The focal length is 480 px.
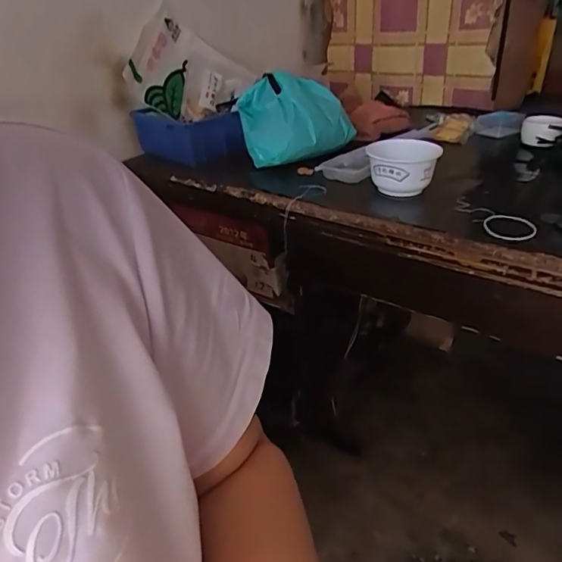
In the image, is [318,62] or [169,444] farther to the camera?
[318,62]

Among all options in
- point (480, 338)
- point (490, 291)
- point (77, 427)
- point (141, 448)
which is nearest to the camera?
point (77, 427)

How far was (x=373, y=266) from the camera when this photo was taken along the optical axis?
71.5cm

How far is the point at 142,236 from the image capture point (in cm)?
21.1

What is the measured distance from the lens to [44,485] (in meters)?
0.15

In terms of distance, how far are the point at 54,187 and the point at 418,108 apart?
1156 millimetres

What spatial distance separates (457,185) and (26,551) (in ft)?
2.51

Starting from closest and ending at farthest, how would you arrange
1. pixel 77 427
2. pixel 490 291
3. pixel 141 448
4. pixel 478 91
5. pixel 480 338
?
pixel 77 427
pixel 141 448
pixel 490 291
pixel 478 91
pixel 480 338

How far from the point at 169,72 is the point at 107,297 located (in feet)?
2.89

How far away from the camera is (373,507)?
3.626ft

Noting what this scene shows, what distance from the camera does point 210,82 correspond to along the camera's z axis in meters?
0.92

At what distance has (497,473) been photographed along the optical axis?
4.175 feet

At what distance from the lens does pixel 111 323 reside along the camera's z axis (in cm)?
19.2

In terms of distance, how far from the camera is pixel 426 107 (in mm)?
1177

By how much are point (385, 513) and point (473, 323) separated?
0.62 metres

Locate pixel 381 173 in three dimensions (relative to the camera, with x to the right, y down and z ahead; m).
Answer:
(0.152, -0.163, 0.730)

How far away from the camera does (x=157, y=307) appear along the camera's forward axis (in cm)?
21.7

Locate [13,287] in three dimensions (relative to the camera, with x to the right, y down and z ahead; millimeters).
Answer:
(-92, 2, 165)

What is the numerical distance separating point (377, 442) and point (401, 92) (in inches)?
34.80

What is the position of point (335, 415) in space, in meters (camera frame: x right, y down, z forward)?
(0.142, 0.347, 1.239)

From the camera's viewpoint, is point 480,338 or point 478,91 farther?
point 480,338

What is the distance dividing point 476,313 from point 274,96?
1.641 ft
